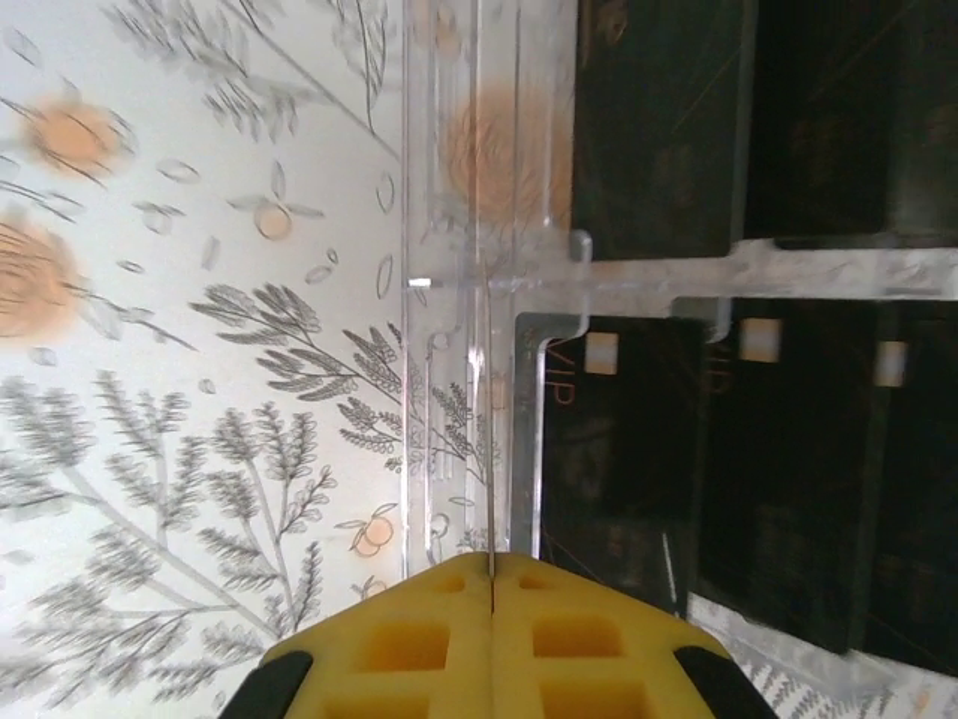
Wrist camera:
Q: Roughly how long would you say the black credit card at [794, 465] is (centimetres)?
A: 8.5 centimeters.
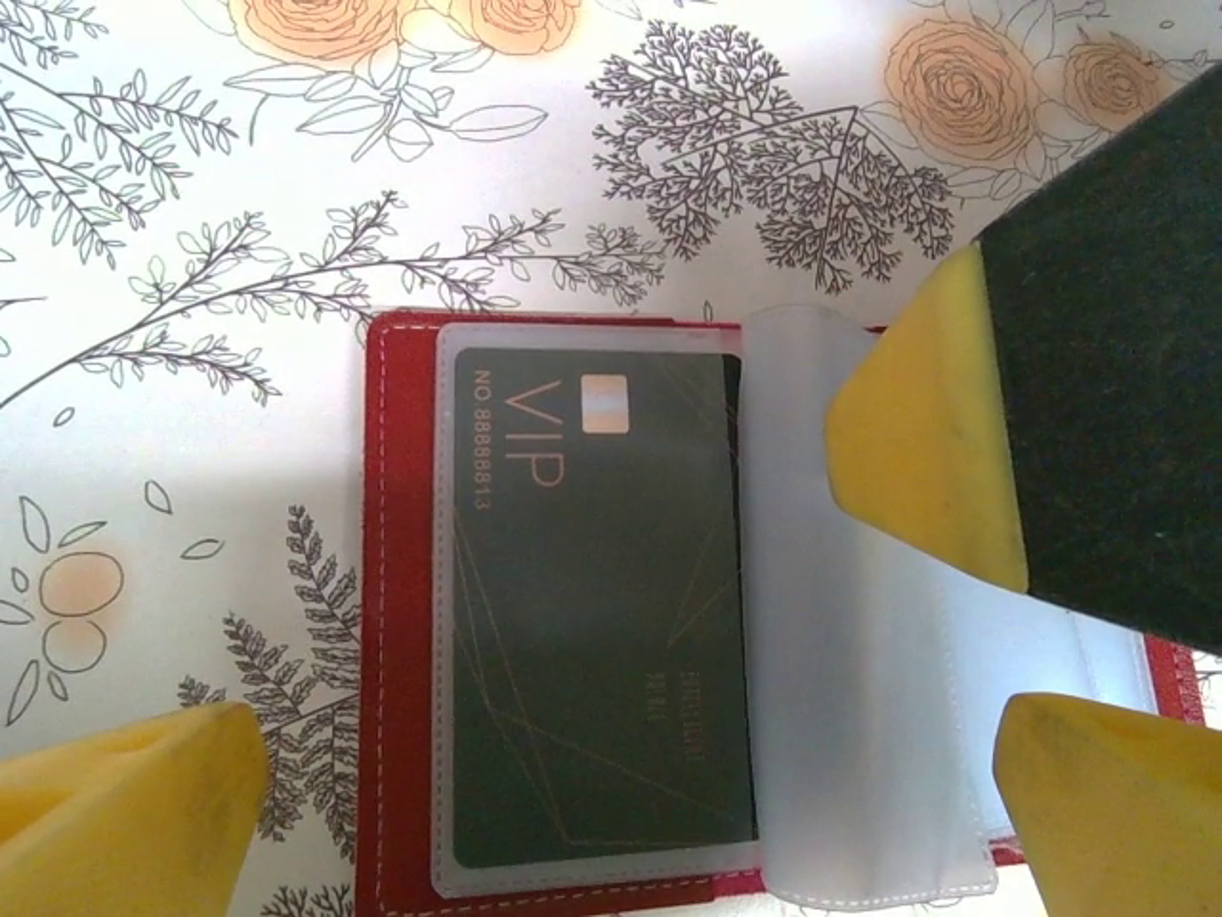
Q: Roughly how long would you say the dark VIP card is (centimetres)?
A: 8.8 centimeters.
